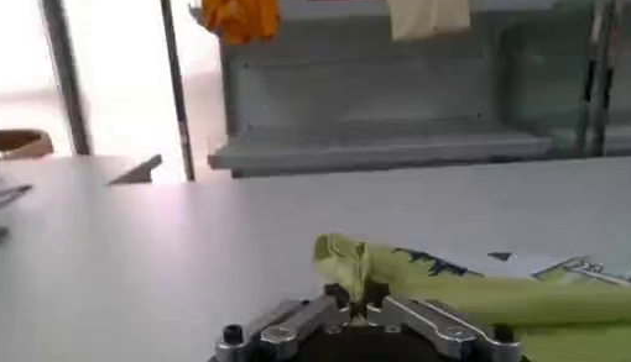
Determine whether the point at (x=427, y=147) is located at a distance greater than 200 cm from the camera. no
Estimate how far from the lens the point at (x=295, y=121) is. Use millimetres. 1410 mm
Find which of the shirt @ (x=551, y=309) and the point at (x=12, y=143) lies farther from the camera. the point at (x=12, y=143)
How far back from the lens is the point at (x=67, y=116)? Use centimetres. 167.5 cm
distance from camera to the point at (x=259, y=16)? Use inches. 37.8 in
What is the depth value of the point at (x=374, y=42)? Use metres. 1.341 m
